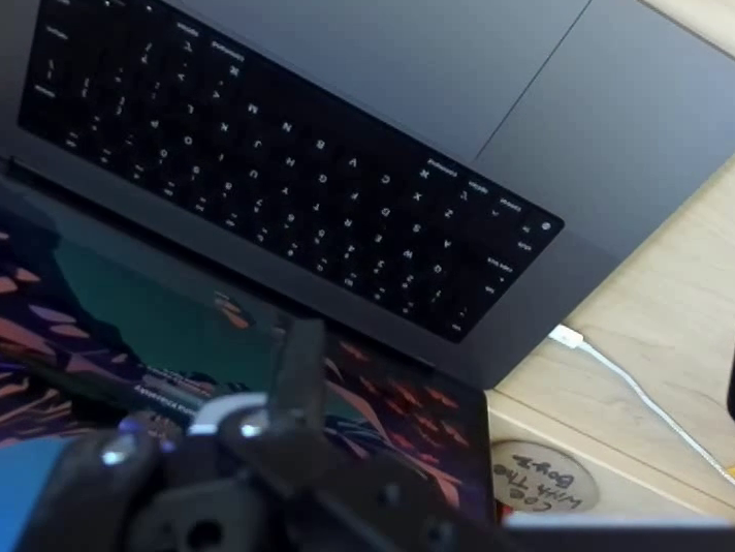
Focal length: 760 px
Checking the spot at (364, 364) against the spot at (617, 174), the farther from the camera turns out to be the spot at (364, 364).
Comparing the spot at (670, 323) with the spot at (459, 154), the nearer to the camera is the spot at (459, 154).
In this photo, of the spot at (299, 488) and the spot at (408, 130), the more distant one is the spot at (408, 130).
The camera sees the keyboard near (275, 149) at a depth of thirty-nine centimetres.
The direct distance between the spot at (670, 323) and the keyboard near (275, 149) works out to twenty-five centimetres.
